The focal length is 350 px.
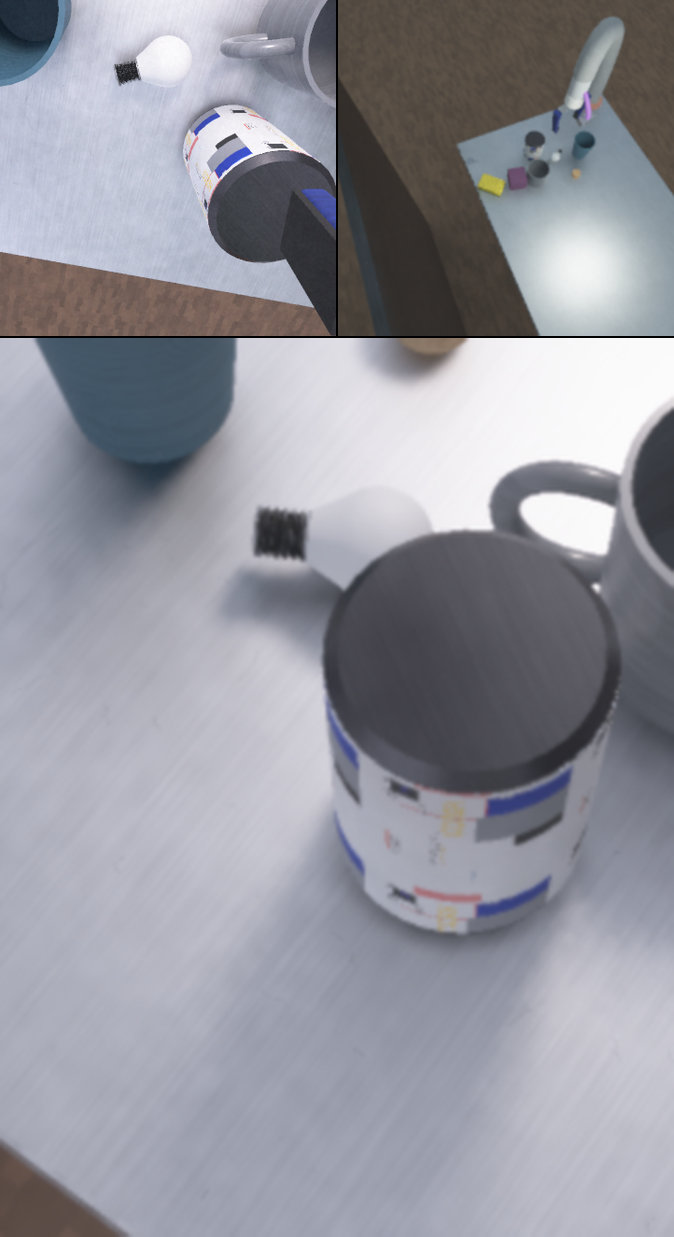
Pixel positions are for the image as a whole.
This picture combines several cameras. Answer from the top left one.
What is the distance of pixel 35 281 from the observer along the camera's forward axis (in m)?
1.293

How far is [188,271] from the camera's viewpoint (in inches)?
13.97

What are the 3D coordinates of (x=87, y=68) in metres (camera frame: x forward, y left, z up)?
(0.266, 0.062, 0.076)

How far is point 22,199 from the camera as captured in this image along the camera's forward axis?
0.304 meters

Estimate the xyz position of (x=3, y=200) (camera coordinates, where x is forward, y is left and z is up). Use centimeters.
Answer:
(30.3, 14.7, -2.9)

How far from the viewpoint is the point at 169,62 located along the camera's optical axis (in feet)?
0.776

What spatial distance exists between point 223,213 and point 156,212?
0.131 meters

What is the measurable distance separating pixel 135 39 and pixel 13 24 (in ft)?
0.290

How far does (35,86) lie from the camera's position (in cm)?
26.7

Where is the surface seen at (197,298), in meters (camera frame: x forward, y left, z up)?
(1.400, -0.114, -0.512)

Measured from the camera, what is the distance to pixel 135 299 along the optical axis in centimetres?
137.3

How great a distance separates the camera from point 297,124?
0.993ft

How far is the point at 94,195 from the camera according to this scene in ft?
1.018

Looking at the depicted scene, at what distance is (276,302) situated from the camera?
56.98 inches

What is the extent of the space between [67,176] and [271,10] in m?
0.203
